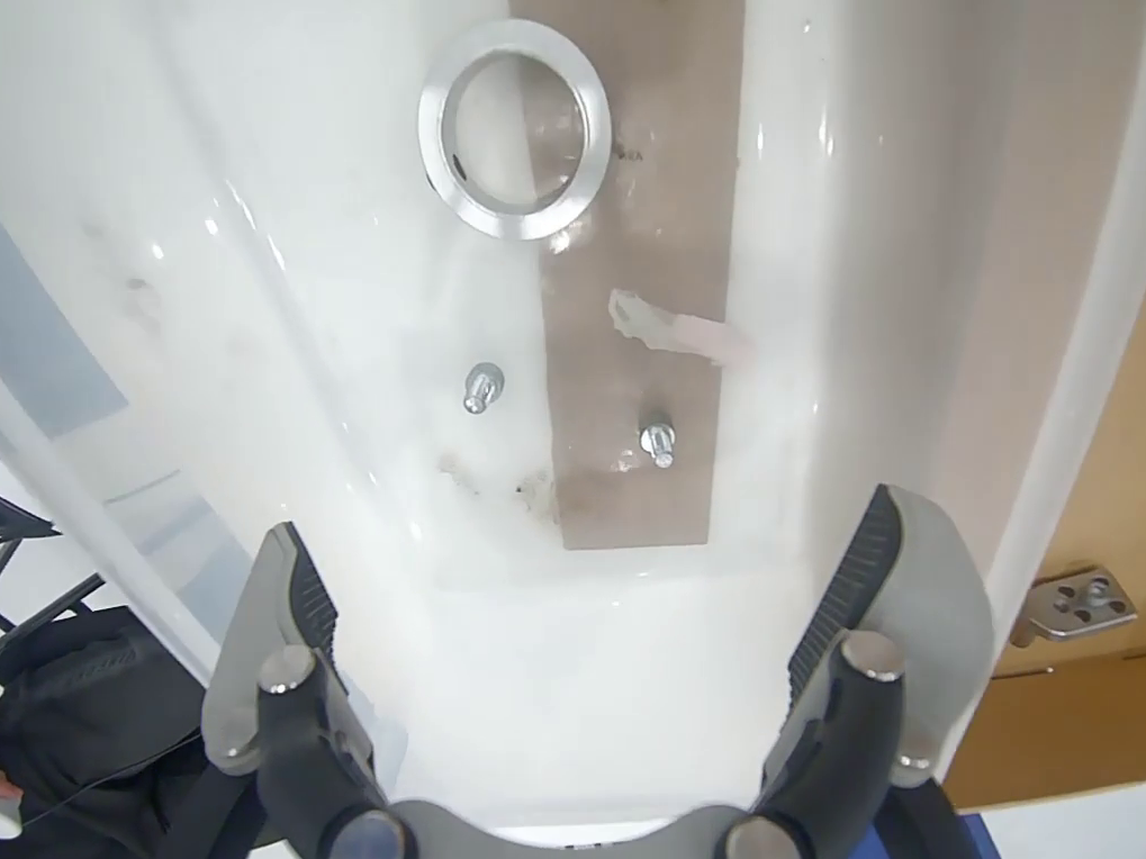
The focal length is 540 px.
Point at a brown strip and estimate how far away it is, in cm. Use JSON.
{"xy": [632, 260], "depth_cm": 16.7}
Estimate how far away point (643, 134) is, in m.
0.147
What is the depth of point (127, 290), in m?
0.122
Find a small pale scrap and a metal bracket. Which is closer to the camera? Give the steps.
Small pale scrap: pixel (683, 333), depth ≈ 18.1 cm
Metal bracket: pixel (1074, 605), depth ≈ 22.8 cm
Compare the depths: 18.1 < 22.8
Closer: small pale scrap
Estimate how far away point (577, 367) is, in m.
0.188
